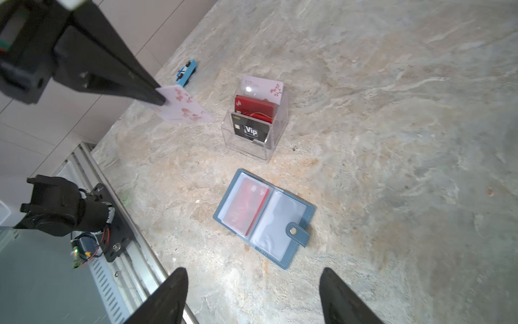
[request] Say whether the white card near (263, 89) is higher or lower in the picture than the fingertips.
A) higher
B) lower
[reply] A
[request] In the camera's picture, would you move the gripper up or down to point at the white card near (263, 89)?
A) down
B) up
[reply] B
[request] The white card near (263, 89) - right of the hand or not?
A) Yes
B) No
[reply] A
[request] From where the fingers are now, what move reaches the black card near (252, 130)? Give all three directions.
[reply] Right: 9mm, up: 2mm and forward: 285mm.
